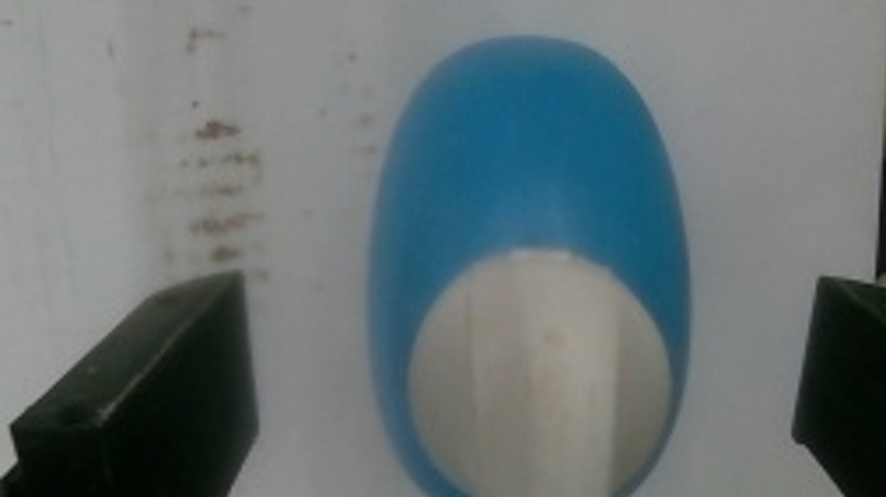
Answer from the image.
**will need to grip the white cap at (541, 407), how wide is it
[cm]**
3.3

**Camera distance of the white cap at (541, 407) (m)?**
0.086

